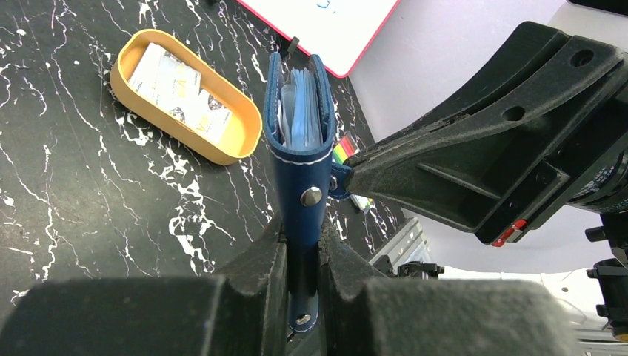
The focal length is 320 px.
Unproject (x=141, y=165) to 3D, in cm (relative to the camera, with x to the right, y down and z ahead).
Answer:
(-19.3, -1.8, 36.8)

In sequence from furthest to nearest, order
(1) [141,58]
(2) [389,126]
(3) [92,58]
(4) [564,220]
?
(2) [389,126] → (4) [564,220] → (1) [141,58] → (3) [92,58]

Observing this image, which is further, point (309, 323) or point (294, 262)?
point (309, 323)

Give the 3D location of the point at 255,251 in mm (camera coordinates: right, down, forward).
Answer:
(-16, 21, 95)

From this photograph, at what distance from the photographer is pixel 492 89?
15.2cm

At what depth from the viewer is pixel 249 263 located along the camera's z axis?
3.39 inches

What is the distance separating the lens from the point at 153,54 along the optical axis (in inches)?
15.32

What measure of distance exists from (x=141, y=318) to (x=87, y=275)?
13.61 inches

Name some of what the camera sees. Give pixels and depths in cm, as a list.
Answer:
- orange tin [185, 96]: 40.5 cm
- card holder [302, 159]: 8.4 cm

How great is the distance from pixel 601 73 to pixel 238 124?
414mm

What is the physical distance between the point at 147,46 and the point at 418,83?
1.796ft

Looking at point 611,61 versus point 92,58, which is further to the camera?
point 92,58

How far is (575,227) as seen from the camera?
619mm

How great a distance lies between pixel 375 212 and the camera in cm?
69.6

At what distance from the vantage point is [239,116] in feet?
1.560

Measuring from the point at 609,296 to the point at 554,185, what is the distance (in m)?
0.375

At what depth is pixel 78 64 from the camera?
347 mm

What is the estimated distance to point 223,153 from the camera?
15.96 inches
